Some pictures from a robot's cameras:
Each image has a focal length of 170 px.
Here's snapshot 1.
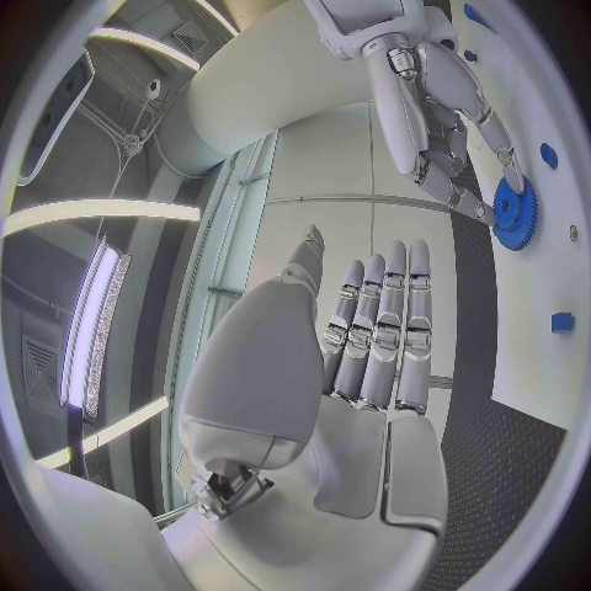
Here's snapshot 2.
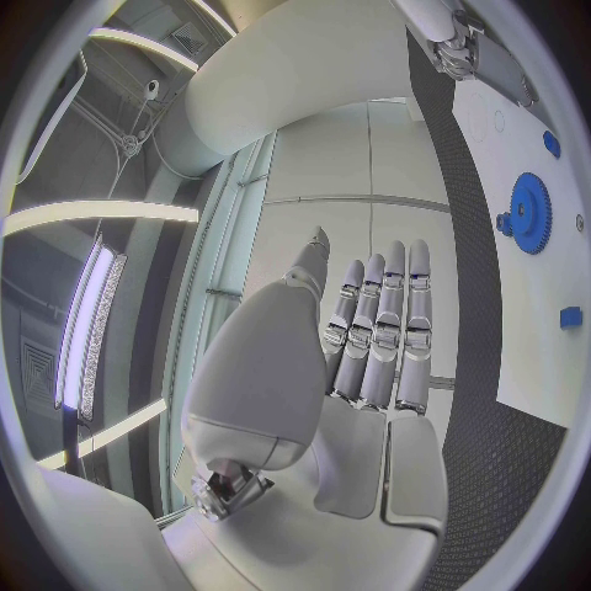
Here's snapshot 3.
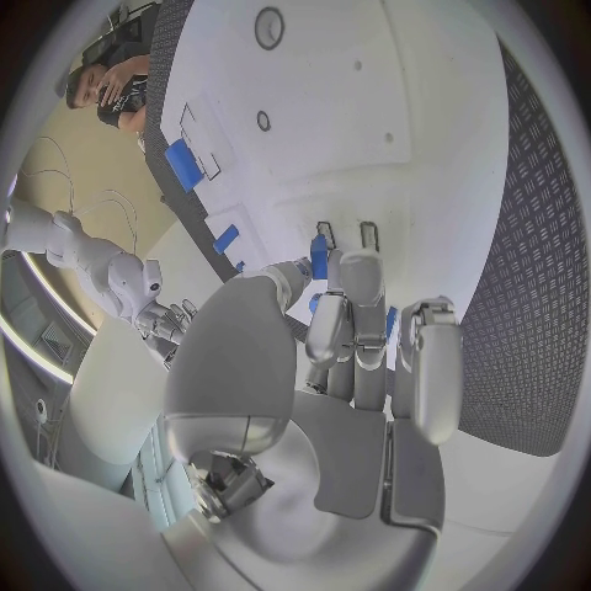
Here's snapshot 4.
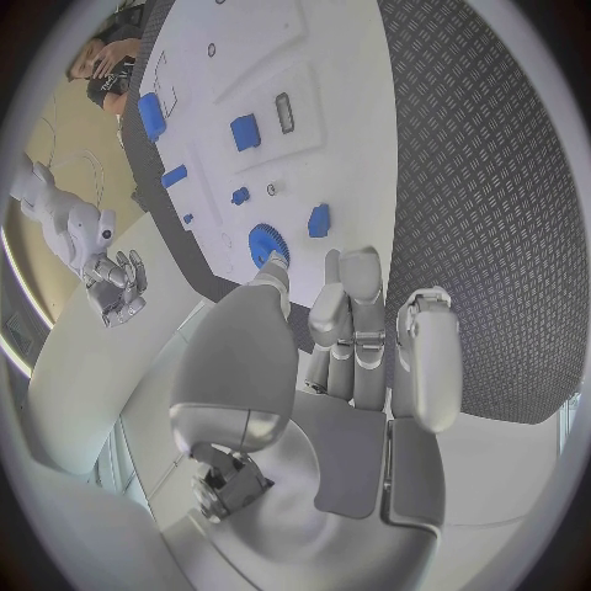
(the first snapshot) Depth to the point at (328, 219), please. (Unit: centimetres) ~106 cm.
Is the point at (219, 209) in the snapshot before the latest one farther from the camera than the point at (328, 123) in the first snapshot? No.
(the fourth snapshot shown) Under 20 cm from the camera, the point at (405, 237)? Yes.
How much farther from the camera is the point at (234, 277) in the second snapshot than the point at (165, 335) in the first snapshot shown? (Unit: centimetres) 43 cm.
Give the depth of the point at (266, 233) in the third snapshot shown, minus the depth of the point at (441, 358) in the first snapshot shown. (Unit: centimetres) -50 cm.
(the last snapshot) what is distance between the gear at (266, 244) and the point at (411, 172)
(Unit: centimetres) ~16 cm.
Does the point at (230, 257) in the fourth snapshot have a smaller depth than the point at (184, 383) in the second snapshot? Yes.
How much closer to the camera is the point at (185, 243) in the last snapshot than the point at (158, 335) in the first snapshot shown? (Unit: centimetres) 92 cm.
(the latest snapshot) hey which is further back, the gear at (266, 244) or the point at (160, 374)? The point at (160, 374).
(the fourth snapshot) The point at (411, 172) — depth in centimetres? ~9 cm.
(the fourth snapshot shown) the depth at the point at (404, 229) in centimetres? ~11 cm.
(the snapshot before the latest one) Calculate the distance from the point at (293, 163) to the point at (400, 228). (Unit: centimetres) ~8 cm.
